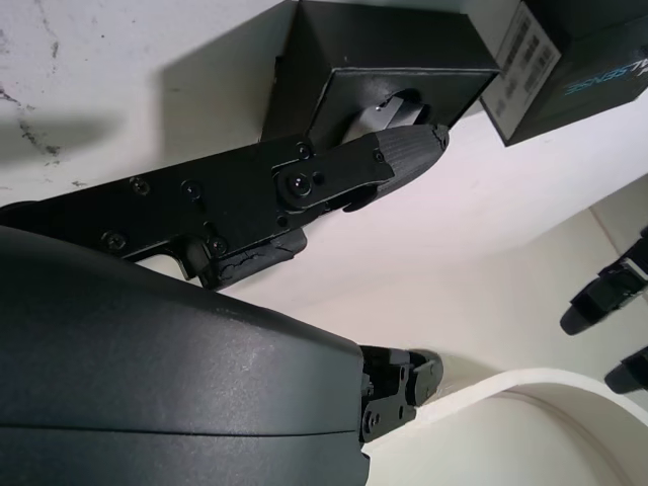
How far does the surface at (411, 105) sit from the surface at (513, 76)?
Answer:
Around 3.3 inches.
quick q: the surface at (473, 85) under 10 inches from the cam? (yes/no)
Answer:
Yes.
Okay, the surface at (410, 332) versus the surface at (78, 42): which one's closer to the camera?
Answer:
The surface at (78, 42).
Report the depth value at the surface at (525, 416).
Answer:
Around 39.7 inches.
